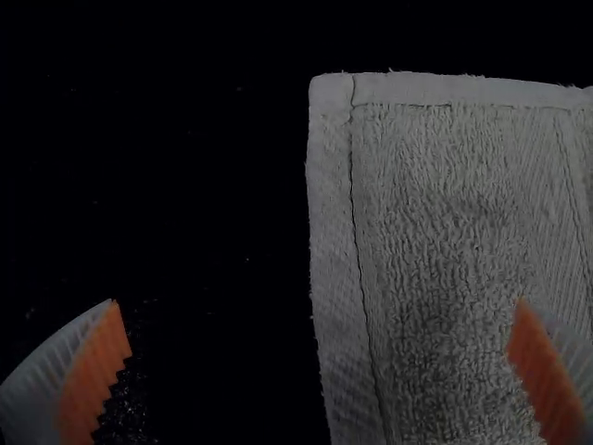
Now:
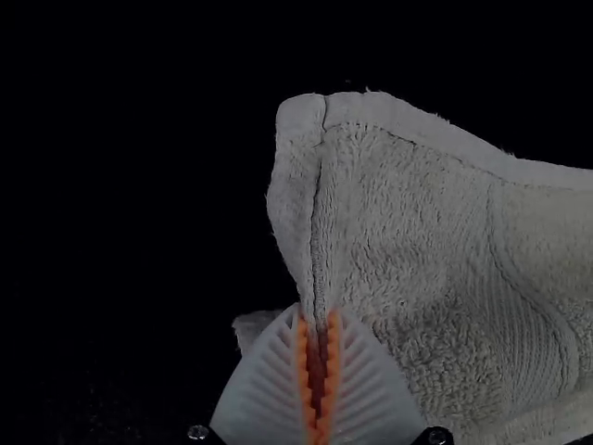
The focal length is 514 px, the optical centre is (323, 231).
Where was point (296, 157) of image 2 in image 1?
moved
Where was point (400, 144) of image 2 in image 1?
moved
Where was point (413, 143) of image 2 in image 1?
moved
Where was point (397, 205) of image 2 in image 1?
moved
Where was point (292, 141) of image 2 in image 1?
moved
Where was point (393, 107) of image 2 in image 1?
moved
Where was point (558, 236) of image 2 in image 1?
out of view
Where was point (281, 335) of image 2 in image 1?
moved
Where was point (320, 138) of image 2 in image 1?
moved
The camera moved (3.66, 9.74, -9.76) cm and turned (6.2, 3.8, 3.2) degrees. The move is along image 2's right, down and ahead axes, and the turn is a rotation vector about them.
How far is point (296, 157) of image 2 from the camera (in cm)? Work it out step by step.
Same point in image 1: it moved, so can't triangulate
Depth: about 15.3 cm
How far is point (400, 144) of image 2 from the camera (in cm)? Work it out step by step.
Same point in image 1: it moved, so can't triangulate
Depth: about 16.4 cm
